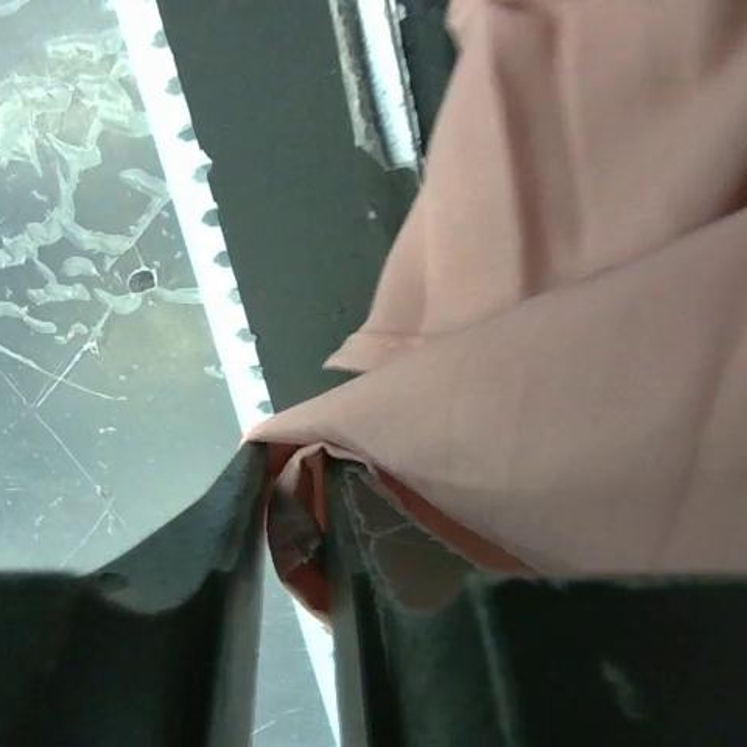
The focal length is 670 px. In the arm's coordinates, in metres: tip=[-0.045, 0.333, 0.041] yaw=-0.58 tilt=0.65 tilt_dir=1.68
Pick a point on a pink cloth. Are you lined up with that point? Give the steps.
Pink cloth: at (654, 350)
Where the gripper would land if it went straight down: (292, 451)
Error right in the picture ≈ 0.068 m
Error up in the picture ≈ 0.030 m
Picture right, in the arm's axes = (cos(yaw), sin(yaw)) = (cos(-0.58), sin(-0.58)) = (0.836, -0.548)
Picture up, in the arm's axes = (-sin(yaw), cos(yaw)) = (0.548, 0.836)
Move = error right × picture right + error up × picture up = 0.068 × (0.836, -0.548) + 0.030 × (0.548, 0.836) = (0.073, -0.012) m
Target = tip + move = (-0.045, 0.333) + (0.073, -0.012) = (0.028, 0.321) m
Distance to move = √(0.073² + (-0.012)²) = 0.074 m
Lined up (within 0.02 m)? 0.074 ≥ 0.02, so no
